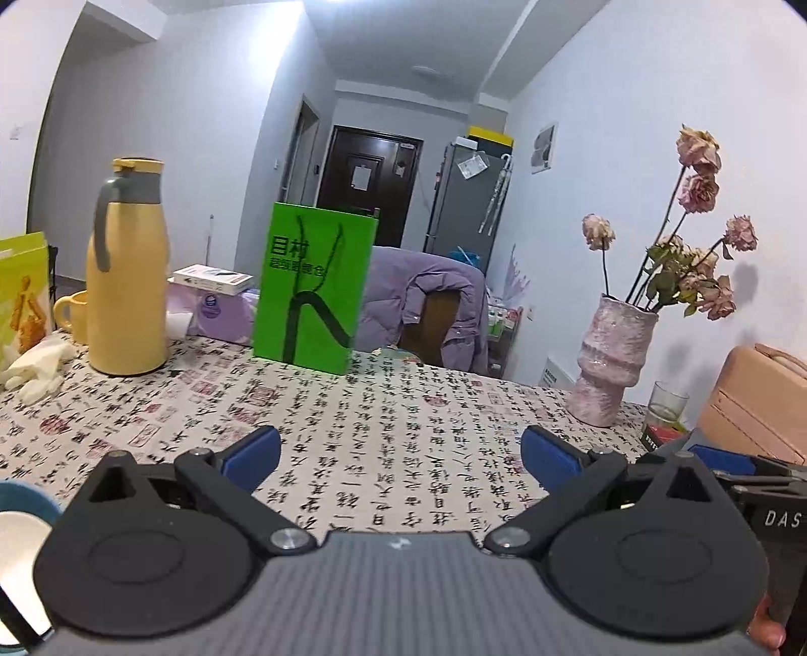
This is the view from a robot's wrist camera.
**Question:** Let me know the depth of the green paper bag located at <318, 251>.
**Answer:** Its depth is about 24 inches.

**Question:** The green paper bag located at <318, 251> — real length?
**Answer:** It measures roughly 11 inches.

